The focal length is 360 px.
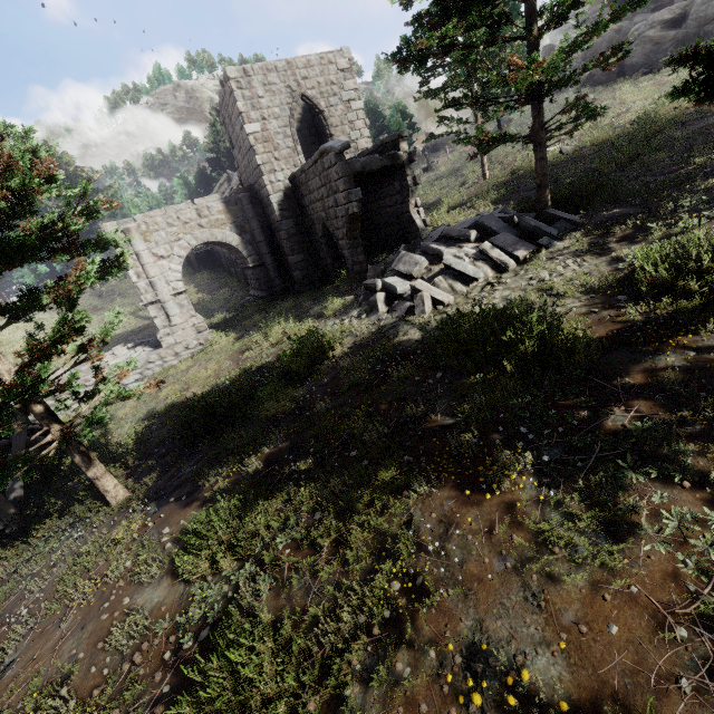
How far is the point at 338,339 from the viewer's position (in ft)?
33.2

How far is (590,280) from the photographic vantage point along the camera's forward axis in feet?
22.5

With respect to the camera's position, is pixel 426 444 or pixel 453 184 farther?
pixel 453 184

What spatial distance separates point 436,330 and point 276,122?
14.1 metres

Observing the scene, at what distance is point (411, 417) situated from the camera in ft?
18.7

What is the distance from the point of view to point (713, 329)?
4.57m

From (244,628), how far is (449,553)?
2359 mm

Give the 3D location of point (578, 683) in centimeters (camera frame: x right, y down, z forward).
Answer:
(153, 226, 247)

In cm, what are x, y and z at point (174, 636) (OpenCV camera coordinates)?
(-212, 325, 415)

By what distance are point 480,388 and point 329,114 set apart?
1712 cm

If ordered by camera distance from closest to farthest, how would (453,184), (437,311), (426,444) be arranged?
(426,444) → (437,311) → (453,184)

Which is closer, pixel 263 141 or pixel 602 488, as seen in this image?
pixel 602 488

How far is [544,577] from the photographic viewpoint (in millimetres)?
3006

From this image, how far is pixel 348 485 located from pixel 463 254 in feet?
24.0

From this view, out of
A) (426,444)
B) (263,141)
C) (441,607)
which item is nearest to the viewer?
(441,607)

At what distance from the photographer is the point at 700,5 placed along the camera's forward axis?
26031mm

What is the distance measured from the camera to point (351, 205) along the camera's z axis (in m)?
12.4

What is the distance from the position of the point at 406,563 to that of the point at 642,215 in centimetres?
938

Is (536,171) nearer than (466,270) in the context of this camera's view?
No

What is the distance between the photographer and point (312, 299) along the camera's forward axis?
1641 cm

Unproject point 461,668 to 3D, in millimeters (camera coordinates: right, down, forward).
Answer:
(785, 2346, 2686)

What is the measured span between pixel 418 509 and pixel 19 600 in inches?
307

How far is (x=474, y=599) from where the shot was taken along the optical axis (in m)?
3.04
